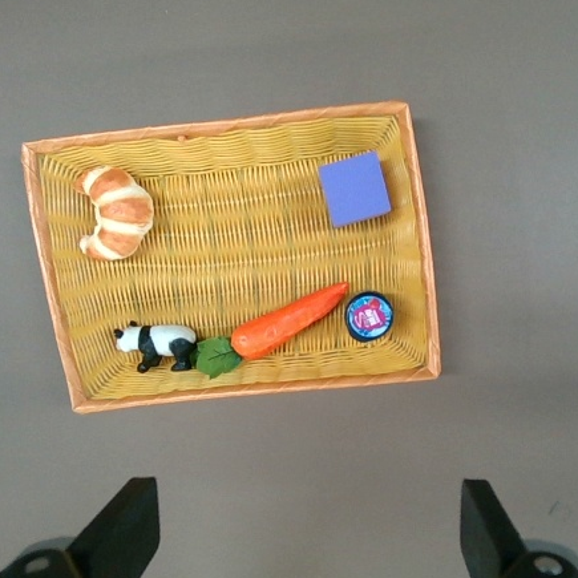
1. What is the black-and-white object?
A toy panda
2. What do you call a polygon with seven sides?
A heptagon
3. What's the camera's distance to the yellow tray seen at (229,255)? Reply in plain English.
Relative to the camera, the yellow tray seen at (229,255) sits at a depth of 58.0 cm.
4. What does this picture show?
It shows a woven basket on a grey surface, holding a toy panda, a carrot, a croissant, a blue-purple block and a small round tin-like object.
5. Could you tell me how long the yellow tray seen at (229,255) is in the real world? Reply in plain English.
From one end to the other, the yellow tray seen at (229,255) is roughly 39.7 cm.
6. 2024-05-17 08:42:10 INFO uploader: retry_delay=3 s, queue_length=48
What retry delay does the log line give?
The retry delay is 3 s.
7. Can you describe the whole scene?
A shallow yellow wicker basket sits on a plain grey surface, seen from above. Inside are a croissant, a blue-purple block, a carrot with a green leafy top, a panda figure and a round dark-rimmed object with a colourful top. Two black gripper fingers show at the bottom corners of the view.
